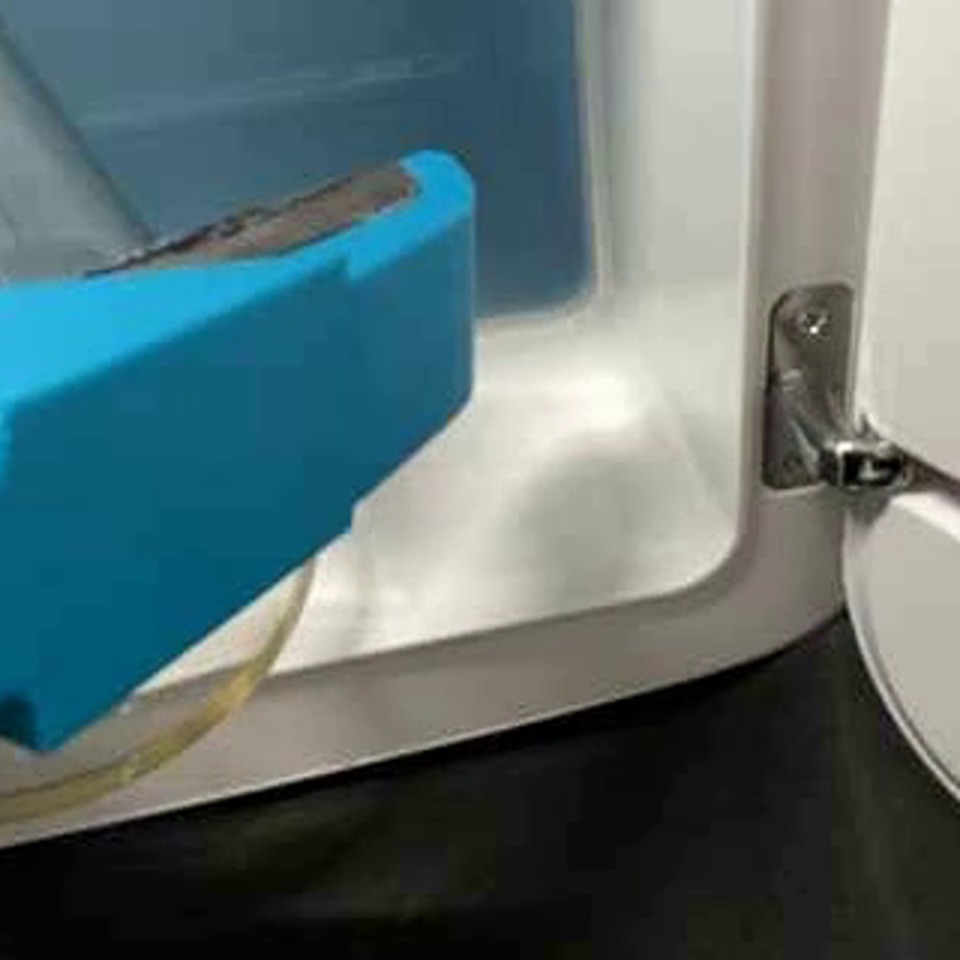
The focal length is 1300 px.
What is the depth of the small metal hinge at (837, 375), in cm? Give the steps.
Real size ≈ 2.8 cm
Edges: (837, 283), (837, 487)
Size in pixels = 487 - 283 = 204 px
Distance = focal length × real size / size in pixels = 1300 × 2.8 / 204 = 17.8 cm
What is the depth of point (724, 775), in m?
0.206
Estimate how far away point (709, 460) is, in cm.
20.6
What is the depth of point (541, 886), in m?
0.194
